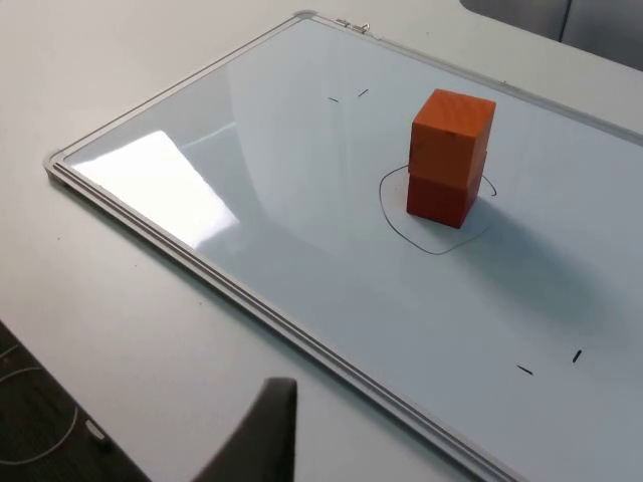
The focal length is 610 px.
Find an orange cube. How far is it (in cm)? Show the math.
Position in the image: (452, 126)
Endpoints: (432, 219), (459, 93)
Apparent size = sqrt((459 - 432)^2 + (219 - 93)^2) = 129 px
Actual size ≈ 10.6 cm
Distance from the camera = focal length * actual size / apparent size = 610 * 10.6 / 129 = 50.1 cm
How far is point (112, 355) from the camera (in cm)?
46.2
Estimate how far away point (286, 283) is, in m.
0.496
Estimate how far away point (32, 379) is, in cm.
144.1
